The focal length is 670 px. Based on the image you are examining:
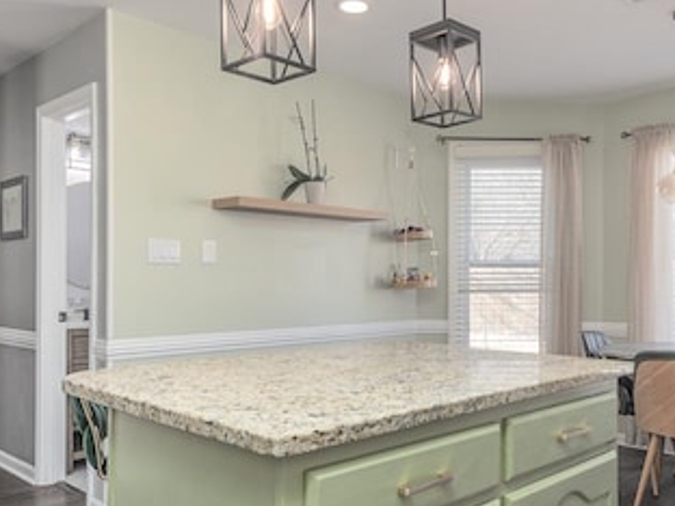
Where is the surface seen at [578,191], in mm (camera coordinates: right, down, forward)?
(1706, -425, 4607)

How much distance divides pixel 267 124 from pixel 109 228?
1.13m

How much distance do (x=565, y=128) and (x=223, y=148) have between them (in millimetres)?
2539

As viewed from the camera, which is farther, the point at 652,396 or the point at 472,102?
the point at 652,396

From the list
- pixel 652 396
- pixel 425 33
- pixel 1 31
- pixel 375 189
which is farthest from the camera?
pixel 375 189

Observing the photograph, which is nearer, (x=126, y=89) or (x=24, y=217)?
(x=126, y=89)

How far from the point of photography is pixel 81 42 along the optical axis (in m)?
3.59

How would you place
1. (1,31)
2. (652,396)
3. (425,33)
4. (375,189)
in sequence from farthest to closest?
(375,189) → (1,31) → (652,396) → (425,33)

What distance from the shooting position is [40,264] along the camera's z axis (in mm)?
3819

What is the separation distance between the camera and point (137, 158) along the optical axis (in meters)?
3.35

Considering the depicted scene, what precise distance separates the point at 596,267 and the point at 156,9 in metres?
3.29

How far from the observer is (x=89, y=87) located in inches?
136

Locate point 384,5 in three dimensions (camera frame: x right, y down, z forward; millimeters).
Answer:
(233, -1146, 3242)

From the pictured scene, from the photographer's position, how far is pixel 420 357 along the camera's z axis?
6.44 ft

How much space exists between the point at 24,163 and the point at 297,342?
1.87 meters

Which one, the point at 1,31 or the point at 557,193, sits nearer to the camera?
the point at 1,31

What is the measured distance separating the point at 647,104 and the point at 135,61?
3.29 m

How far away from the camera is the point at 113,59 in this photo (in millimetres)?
3352

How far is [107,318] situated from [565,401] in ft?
7.61

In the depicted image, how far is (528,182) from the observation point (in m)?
4.82

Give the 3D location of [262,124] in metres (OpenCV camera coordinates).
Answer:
(-0.40, -0.71, 3.89)

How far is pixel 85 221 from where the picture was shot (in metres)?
4.95

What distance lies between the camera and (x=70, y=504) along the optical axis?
11.1 feet
